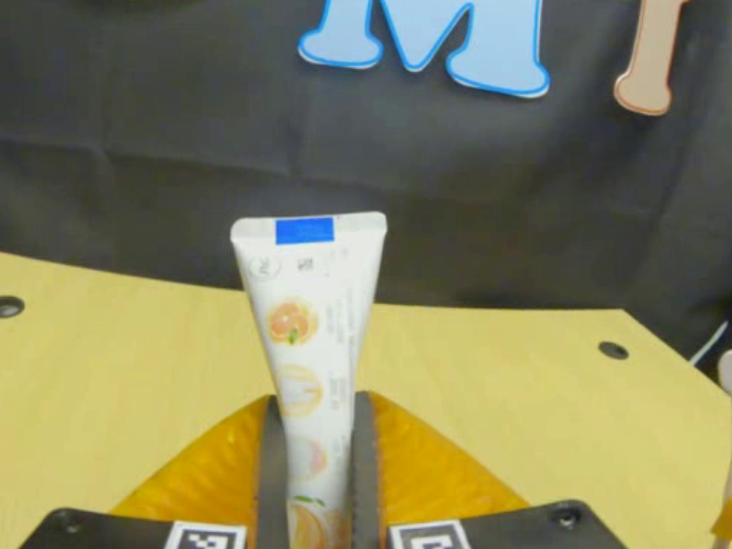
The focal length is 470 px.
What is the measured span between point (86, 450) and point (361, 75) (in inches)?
24.12

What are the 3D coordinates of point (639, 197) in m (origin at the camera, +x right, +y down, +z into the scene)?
(0.522, -0.143, 0.747)

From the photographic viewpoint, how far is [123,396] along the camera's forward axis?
395mm

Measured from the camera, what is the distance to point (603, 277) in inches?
32.67

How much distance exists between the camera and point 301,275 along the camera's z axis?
0.11 m

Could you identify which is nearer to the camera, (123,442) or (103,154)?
(123,442)

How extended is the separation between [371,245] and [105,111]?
63.9 cm

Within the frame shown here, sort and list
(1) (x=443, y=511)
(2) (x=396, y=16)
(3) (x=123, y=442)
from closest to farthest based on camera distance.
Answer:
(1) (x=443, y=511), (3) (x=123, y=442), (2) (x=396, y=16)

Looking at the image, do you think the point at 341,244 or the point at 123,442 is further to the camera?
the point at 123,442

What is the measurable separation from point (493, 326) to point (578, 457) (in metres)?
0.31

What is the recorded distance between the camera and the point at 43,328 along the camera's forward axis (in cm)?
44.4

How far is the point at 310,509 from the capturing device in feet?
0.38

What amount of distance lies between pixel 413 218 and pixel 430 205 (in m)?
0.04

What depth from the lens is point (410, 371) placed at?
562 millimetres

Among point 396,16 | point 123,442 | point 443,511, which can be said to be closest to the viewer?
point 443,511

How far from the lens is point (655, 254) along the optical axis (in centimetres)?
82.1

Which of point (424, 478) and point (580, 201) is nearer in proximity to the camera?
point (424, 478)

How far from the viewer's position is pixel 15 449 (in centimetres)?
28.1

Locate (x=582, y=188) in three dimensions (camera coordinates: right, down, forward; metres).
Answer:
(0.380, -0.155, 0.722)

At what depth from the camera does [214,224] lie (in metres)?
0.67

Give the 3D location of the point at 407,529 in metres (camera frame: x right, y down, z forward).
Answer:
(0.009, 0.056, 0.076)

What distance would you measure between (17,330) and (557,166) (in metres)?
0.82

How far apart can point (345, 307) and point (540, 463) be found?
0.43 metres
